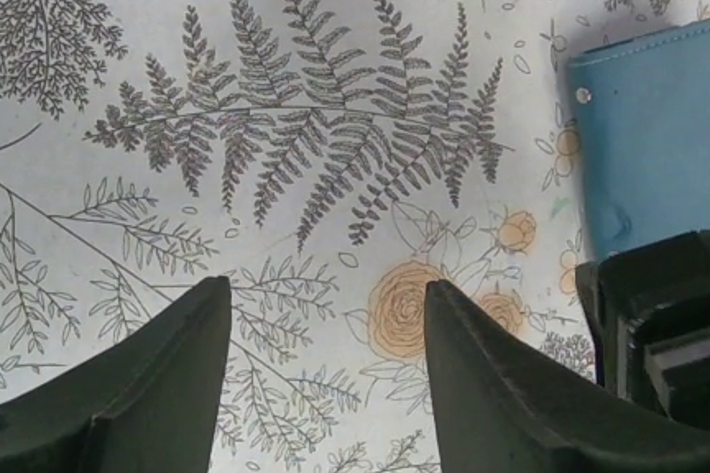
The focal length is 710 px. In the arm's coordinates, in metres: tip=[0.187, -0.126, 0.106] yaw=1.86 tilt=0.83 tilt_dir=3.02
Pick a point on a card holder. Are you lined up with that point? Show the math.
Card holder: pixel (664, 140)
Going straight down, the gripper lands at: (212, 225)
Error right in the image: about 0.179 m
Error up in the image: about 0.027 m
Image right, in the arm's axes = (cos(yaw), sin(yaw)) = (cos(1.86), sin(1.86)) = (-0.285, 0.958)
Image up, in the arm's axes = (-sin(yaw), cos(yaw)) = (-0.958, -0.285)
Move = error right * image right + error up * image up = 0.179 * (-0.285, 0.958) + 0.027 * (-0.958, -0.285) = (-0.077, 0.164) m
New position = tip + move = (0.187, -0.126) + (-0.077, 0.164) = (0.110, 0.038) m
Length of the move = sqrt((-0.077)^2 + 0.164^2) = 0.181 m
Lined up (within 0.02 m)? 0.181 >= 0.02, so no
